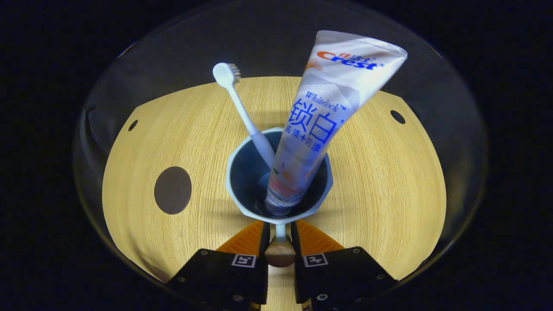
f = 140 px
Prompt: What depth would a depth sensor at the camera report for the pale blue cup @ (242,203)?
A: 0.154 m
B: 0.097 m
Response: B

Prompt: What's the length of the vector from the pale blue cup @ (242,203) to the desktop @ (389,194)?
A: 0.242 m
B: 0.115 m
Response: A

Prompt: Range to the white toothpaste tube @ (319,116)?
A: 0.055 m
B: 0.113 m
C: 0.026 m
D: 0.013 m
Response: A

